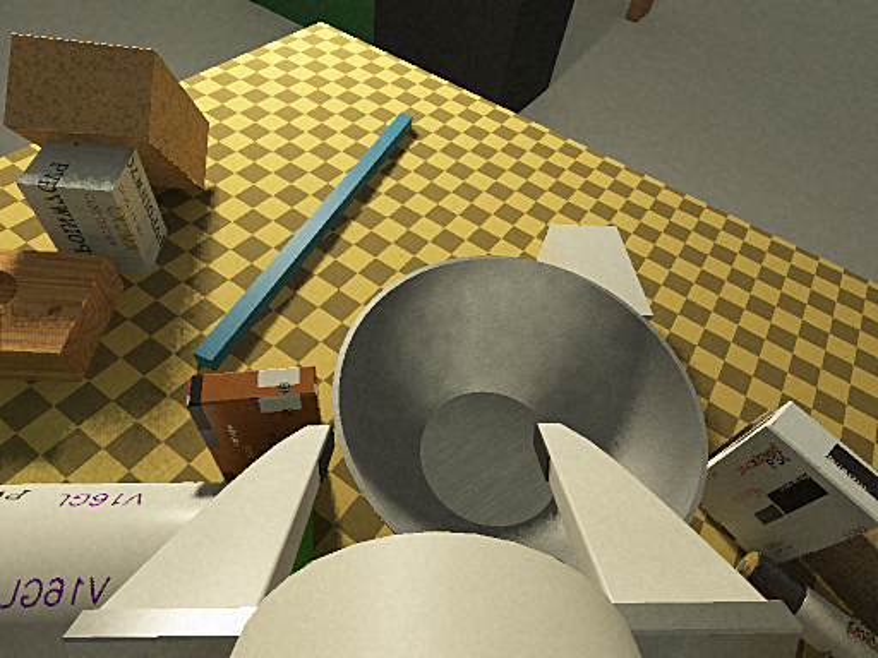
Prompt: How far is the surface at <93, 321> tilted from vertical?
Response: 0°.

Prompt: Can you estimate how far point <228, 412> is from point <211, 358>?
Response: 0.08 meters.

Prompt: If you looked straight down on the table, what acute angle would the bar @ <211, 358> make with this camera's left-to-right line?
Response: 69°.

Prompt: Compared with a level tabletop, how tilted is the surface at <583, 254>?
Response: 0°.

